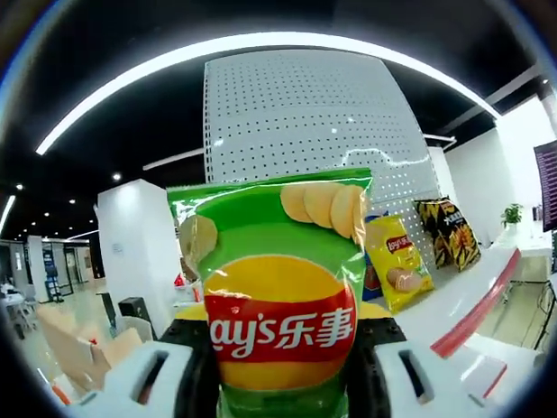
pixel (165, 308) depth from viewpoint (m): 2.0
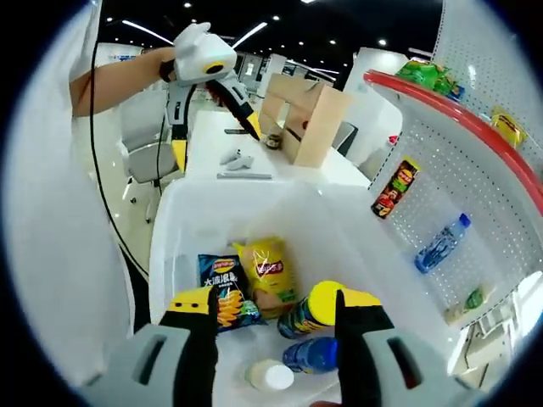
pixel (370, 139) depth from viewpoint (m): 2.6
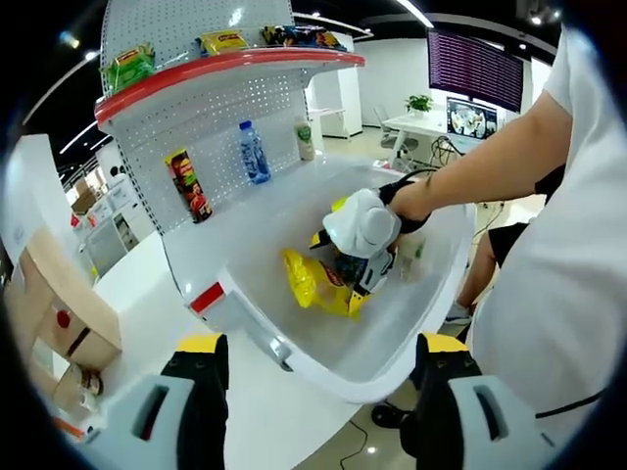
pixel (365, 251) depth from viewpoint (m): 0.2
